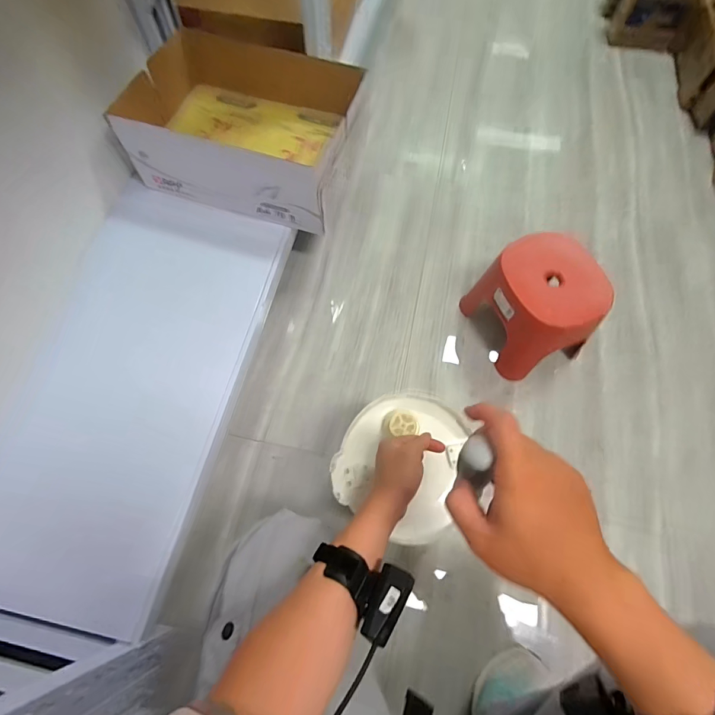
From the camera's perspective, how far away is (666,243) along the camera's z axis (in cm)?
109.7

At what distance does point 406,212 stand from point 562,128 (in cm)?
64.0

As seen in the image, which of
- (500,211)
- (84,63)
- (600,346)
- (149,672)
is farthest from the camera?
(500,211)

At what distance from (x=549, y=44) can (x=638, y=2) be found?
318 mm

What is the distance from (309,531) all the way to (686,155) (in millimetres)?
1556

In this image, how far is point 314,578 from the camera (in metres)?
0.408

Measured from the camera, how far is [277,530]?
509mm

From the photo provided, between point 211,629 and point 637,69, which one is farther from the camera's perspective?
point 637,69

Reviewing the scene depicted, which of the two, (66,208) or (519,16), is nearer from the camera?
(66,208)

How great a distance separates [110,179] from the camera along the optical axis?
34.26 inches

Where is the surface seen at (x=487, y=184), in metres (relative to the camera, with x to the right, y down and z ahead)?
(0.370, -0.494, 1.141)

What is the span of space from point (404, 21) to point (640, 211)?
3.890 feet

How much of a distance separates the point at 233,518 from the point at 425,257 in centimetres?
74.8

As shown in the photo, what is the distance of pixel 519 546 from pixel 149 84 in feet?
3.517

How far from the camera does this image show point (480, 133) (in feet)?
4.034

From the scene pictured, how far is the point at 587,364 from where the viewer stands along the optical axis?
0.915m

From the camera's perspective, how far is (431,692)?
2.141ft

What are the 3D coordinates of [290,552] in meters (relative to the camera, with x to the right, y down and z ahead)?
(-0.083, 0.240, 0.490)

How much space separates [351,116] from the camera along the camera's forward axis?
2.655 feet

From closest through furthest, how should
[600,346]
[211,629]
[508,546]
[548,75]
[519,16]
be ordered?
[508,546] → [211,629] → [600,346] → [548,75] → [519,16]

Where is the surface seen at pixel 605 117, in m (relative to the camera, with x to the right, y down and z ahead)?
(0.801, -0.778, 1.292)

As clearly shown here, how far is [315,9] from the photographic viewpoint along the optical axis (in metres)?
0.791

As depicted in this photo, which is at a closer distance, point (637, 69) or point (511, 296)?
point (511, 296)
